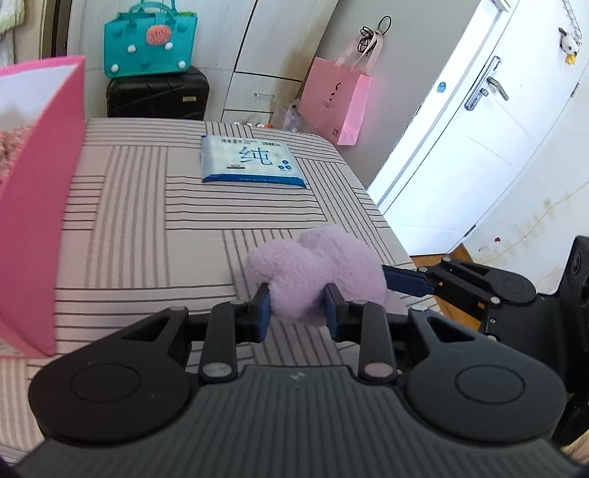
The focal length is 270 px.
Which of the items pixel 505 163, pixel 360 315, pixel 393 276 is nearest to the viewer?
pixel 360 315

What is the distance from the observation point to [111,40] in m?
0.53

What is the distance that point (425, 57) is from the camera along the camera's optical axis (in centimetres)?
62.3

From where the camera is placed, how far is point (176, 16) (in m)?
0.59

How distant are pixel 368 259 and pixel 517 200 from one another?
1.54 meters

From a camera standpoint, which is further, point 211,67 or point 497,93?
point 211,67

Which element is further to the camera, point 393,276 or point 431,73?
point 431,73

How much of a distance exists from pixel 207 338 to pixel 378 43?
985 mm

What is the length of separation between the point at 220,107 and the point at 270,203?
1.00 m

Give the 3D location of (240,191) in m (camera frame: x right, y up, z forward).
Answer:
(-0.063, 0.041, 0.306)

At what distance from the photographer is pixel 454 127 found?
0.75 metres

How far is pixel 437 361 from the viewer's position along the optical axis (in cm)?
5.9

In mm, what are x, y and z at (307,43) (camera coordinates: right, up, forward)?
(47, 806, 1012)

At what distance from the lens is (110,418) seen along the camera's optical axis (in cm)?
3.5

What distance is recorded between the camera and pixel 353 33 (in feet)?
2.87

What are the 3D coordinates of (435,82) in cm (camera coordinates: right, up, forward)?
(38.4, 40.1, 61.4)

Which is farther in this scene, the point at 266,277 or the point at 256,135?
the point at 256,135

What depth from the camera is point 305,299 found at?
0.15 metres

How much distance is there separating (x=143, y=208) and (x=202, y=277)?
0.308ft

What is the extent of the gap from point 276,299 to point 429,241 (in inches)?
54.65

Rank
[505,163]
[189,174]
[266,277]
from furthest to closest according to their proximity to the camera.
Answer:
[505,163], [189,174], [266,277]

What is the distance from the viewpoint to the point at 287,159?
35.3cm

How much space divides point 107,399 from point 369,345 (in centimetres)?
7.1
